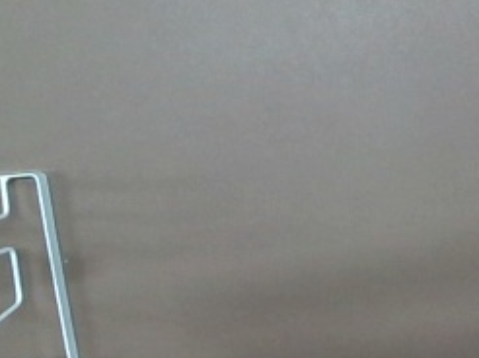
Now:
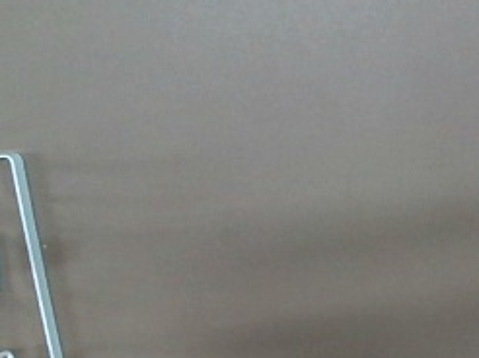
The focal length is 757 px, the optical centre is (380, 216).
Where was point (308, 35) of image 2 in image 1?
[319, 61]
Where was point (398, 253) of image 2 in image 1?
[403, 269]
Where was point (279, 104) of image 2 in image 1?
[291, 125]
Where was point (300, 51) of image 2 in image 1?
[311, 76]
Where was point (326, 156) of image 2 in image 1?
[335, 175]
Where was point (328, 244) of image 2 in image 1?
[336, 259]
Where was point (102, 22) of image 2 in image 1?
[125, 48]
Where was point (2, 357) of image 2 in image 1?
out of view
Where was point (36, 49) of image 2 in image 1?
[62, 74]
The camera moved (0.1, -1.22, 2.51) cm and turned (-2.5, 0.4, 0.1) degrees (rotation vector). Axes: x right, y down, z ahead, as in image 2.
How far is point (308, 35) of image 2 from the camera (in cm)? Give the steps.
In image 1: (319, 61)
Lens distortion: small
With the camera's turn undone = (319, 61) rotated by (2.5, -0.4, -0.1) degrees = (313, 26)
Parallax in y = 26 − 35 = -9 px, too small to triangulate
Depth ≈ 50.1 cm
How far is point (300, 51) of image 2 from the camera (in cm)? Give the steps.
In image 1: (311, 76)
Lens distortion: small
With the camera's turn undone = (311, 76) rotated by (2.5, -0.4, -0.1) degrees = (305, 42)
Parallax in y = 42 − 51 = -9 px, too small to triangulate
Depth ≈ 50.3 cm
